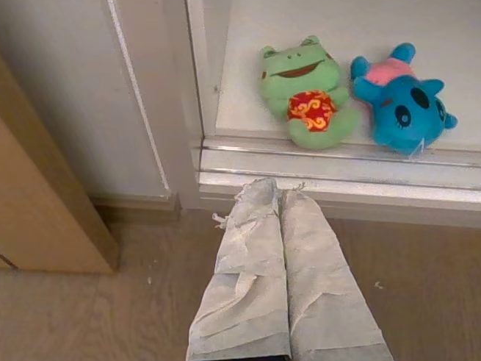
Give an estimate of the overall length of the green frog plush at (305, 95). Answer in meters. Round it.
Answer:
Around 0.17 m.
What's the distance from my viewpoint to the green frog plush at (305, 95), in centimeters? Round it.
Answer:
Around 72 cm.
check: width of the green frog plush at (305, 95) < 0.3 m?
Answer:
Yes.
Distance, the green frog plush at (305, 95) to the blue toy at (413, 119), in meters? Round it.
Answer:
Around 0.16 m.
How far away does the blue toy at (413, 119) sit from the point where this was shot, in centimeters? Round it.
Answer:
Around 68 cm.
